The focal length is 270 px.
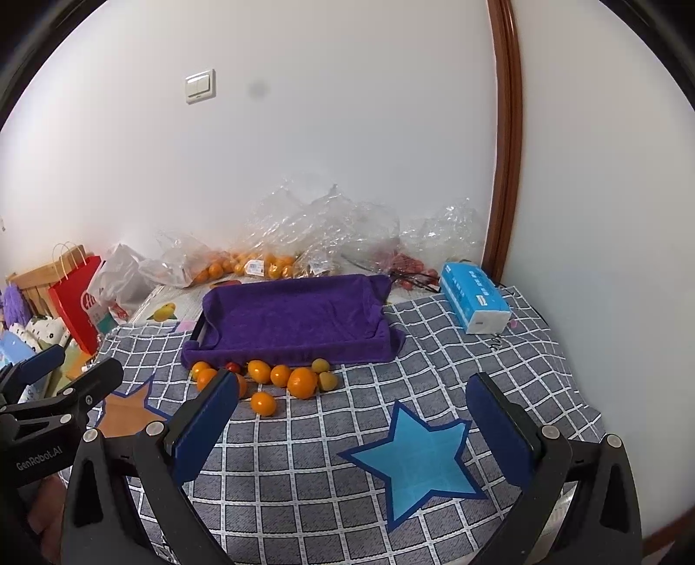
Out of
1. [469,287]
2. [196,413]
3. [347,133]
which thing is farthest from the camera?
[347,133]

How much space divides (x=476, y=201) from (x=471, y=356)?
0.48 metres

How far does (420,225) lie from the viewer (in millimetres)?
664

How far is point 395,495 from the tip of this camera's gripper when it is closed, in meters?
0.21

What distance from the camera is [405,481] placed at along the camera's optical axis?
24.2 cm

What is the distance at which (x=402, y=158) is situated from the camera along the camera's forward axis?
597 mm

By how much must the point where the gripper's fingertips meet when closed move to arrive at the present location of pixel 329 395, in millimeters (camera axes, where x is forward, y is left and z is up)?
(220, 33, -100)

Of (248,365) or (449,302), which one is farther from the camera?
(449,302)

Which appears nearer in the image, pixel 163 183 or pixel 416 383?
pixel 416 383

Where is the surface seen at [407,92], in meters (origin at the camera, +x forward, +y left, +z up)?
(0.503, -0.133, 0.497)

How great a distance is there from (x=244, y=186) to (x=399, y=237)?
420 millimetres

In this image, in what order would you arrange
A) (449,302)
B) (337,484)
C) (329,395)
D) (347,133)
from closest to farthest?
(337,484)
(329,395)
(449,302)
(347,133)

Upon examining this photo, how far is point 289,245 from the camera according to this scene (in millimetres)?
627

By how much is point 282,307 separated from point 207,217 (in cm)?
37.8

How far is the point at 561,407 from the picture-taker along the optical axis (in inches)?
10.97

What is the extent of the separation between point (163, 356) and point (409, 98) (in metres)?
0.78

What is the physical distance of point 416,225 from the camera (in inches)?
26.32

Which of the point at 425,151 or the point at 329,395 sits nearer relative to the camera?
the point at 329,395

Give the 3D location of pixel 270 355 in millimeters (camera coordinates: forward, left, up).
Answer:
(379, 123, -88)

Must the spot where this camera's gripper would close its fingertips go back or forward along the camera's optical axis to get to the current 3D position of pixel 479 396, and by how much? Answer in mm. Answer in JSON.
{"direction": "back", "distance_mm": 37}

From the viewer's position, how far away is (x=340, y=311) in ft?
1.67

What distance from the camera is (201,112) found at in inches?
19.16

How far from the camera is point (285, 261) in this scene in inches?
24.65

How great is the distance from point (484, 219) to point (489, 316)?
0.40 m

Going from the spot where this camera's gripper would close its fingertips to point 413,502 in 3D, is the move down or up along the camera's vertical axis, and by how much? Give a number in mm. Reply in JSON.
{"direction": "down", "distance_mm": 186}

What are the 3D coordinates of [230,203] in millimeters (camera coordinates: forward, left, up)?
(629, 328, 248)

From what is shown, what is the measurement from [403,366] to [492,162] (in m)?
0.60
